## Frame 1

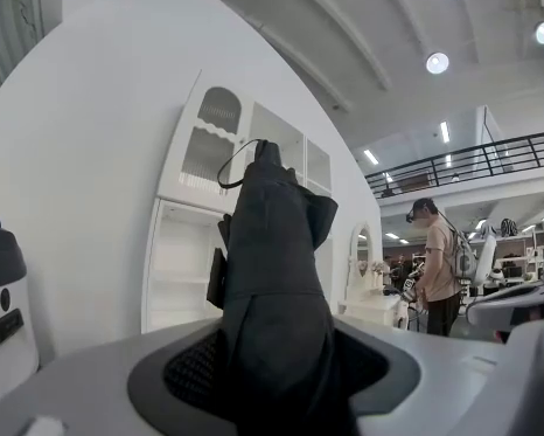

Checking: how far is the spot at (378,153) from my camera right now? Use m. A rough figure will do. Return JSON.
{"estimate_m": 4.97}

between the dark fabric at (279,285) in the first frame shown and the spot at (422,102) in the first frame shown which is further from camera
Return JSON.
{"estimate": "spot at (422,102) in the first frame shown"}

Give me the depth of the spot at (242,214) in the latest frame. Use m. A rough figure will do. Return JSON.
{"estimate_m": 0.11}

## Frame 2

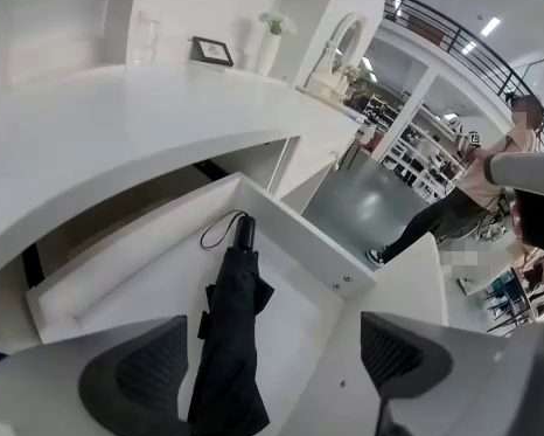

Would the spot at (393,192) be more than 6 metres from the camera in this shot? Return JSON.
{"estimate": false}

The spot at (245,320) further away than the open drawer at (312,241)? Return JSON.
{"estimate": false}

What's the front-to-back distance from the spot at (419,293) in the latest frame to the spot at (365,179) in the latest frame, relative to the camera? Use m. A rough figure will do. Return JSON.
{"estimate_m": 2.36}

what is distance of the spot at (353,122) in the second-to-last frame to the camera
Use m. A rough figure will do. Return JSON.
{"estimate_m": 4.92}

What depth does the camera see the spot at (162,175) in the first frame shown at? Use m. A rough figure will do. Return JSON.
{"estimate_m": 0.52}

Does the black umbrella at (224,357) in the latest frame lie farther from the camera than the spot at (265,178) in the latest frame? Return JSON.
{"estimate": false}

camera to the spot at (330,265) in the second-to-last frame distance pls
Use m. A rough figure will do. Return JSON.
{"estimate_m": 1.06}

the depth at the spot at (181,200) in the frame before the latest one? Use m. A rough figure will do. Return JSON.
{"estimate_m": 0.55}

